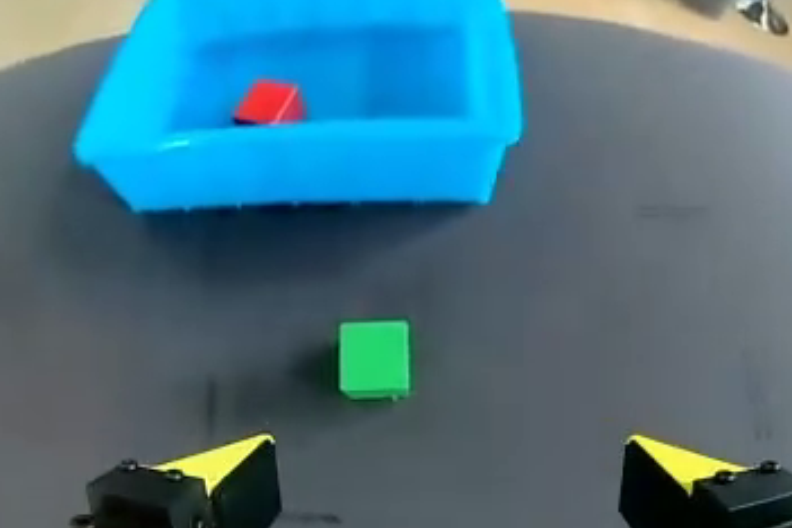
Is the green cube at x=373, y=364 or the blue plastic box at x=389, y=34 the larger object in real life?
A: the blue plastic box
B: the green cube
A
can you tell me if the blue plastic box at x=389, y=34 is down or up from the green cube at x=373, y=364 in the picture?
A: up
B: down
A
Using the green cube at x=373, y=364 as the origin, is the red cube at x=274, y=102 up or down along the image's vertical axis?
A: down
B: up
B
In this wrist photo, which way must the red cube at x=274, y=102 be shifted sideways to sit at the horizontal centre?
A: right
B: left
A
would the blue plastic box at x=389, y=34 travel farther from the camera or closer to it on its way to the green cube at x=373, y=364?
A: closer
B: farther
A
